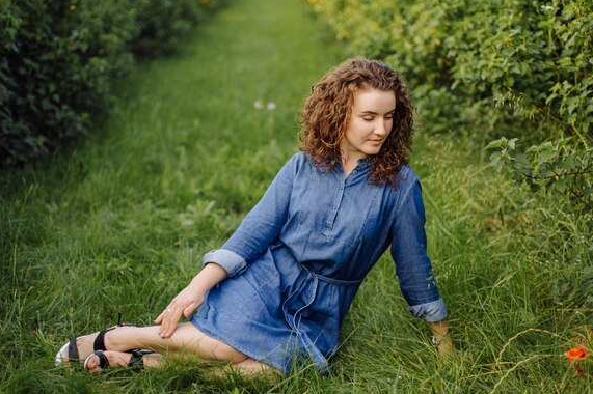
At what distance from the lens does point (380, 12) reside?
18.3ft

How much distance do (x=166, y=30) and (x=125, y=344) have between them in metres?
6.93

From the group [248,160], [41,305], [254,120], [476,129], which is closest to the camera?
[41,305]

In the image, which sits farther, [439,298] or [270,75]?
[270,75]

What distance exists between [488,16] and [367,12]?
3.24 m

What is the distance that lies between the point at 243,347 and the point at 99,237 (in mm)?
1361

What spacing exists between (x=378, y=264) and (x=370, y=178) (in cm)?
89

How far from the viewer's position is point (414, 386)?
2175mm

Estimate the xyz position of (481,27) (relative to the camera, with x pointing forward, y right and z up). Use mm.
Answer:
(3428, 1003, 922)

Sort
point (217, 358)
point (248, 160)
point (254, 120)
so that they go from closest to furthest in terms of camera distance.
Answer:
point (217, 358)
point (248, 160)
point (254, 120)

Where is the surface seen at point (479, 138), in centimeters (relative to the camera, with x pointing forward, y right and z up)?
(385, 111, 36)

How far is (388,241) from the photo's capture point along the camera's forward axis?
2.50m

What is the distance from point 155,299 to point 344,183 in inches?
43.5

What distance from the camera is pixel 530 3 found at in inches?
128

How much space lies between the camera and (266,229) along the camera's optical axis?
8.14 ft

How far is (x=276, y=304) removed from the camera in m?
2.42

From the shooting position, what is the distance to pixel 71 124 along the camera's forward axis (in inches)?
171

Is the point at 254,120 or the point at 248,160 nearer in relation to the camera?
the point at 248,160

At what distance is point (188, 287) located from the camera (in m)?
2.33

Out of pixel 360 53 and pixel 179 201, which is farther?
pixel 360 53

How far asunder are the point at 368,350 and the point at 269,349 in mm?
439

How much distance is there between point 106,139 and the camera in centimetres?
476

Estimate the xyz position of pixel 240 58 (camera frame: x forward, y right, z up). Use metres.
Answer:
(8.68, -0.77, 1.90)
